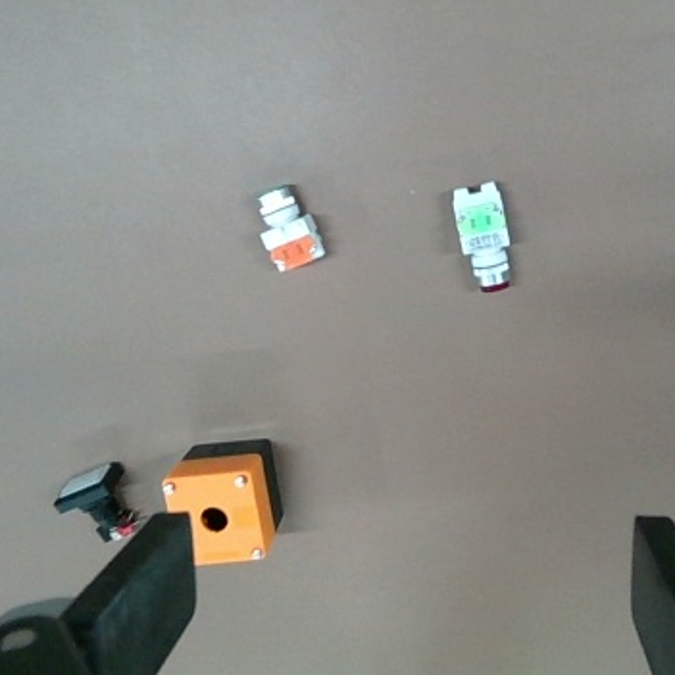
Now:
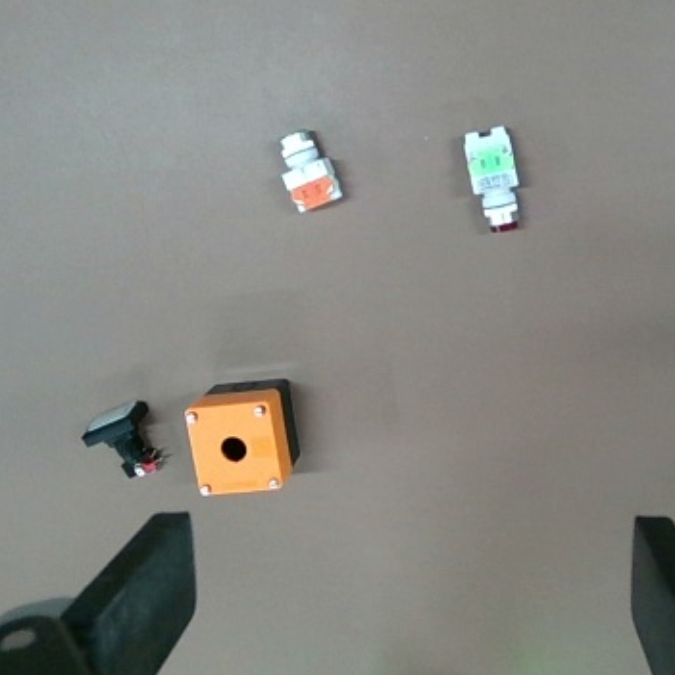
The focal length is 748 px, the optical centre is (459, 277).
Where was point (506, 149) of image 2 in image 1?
[497, 207]
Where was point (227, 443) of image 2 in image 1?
[207, 513]
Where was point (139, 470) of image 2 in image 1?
[115, 534]
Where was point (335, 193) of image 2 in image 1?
[317, 251]
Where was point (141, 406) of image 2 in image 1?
[116, 468]
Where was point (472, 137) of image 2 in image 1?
[461, 193]
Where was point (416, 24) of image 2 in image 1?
[401, 73]
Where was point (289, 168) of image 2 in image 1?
[268, 226]
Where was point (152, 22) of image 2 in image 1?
[119, 70]
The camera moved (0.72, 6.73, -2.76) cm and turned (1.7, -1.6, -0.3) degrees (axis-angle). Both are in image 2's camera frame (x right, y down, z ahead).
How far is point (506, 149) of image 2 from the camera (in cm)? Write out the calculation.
Match in image 1: (497, 207)
Lens distortion: small
With the camera's turn undone = (497, 207) rotated by (-1.7, 1.6, 0.3) degrees = (518, 229)
Shift in y = 229 - 149 = 80 px
Pixels from centre = 229 - 277 = -48 px
Depth = (focal length * move down - pixels from centre * move ahead) / shift = (748 * 6.73 - (-48) * (-2.76)) / 80 = (5034.04 - 132.48) / 80 = 4901.56 / 80 = 61.3 cm
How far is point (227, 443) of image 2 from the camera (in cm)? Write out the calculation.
Match in image 1: (207, 513)
Lens distortion: small
With the camera's turn undone = (207, 513) rotated by (-1.7, 1.6, 0.3) degrees = (226, 534)
Shift in y = 534 - 443 = 91 px
Pixels from centre = 534 - 277 = 257 px
Depth = (focal length * move down - pixels from centre * move ahead) / shift = (748 * 6.73 - 257 * (-2.76)) / 91 = (5034.04 - (-709.32)) / 91 = 5743.36 / 91 = 63.1 cm
